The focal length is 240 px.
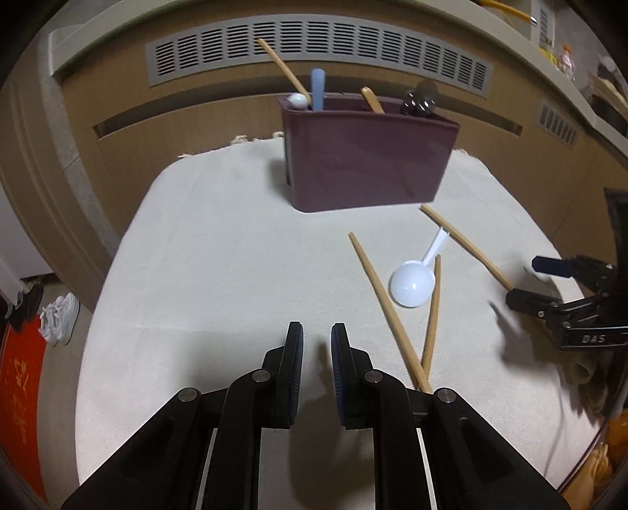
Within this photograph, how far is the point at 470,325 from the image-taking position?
161 mm

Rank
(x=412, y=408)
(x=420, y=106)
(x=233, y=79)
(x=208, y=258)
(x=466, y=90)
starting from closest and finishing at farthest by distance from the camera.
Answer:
(x=412, y=408)
(x=208, y=258)
(x=420, y=106)
(x=233, y=79)
(x=466, y=90)

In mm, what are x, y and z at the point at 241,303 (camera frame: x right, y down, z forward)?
(-54, 28, 170)

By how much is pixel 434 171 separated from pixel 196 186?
28.8cm

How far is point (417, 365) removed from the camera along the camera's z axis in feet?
0.458

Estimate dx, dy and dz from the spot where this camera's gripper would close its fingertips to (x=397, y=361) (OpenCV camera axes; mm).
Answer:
(55, 29, 14)

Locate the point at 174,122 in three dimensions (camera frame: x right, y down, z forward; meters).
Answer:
(-0.223, -0.227, 0.288)

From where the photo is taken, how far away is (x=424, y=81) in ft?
0.673

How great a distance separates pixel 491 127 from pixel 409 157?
350 millimetres

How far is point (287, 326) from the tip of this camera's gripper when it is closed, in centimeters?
3.6

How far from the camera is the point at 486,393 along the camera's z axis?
12.3cm

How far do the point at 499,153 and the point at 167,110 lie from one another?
663 millimetres

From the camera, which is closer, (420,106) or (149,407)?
(149,407)

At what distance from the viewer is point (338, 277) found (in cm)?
18.9

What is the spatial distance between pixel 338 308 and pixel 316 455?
0.334 feet

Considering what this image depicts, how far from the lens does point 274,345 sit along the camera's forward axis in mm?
151

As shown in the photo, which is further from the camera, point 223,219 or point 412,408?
point 223,219

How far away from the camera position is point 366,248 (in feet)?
0.690

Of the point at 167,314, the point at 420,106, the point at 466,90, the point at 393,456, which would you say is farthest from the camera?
the point at 466,90

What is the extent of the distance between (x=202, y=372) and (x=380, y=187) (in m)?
0.228

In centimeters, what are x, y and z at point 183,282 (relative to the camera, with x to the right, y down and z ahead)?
(-10.9, 1.5, 17.9)

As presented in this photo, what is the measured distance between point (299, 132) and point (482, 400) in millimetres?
250

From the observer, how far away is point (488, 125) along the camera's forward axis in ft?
1.103

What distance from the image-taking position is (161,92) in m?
0.242

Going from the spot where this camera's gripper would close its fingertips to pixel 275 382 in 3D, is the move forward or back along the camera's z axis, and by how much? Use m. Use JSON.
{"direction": "back", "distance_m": 0.054}

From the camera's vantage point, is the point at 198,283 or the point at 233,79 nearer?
the point at 198,283

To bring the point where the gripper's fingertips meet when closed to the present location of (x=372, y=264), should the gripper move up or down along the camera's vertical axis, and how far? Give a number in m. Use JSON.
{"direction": "up", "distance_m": 0.035}
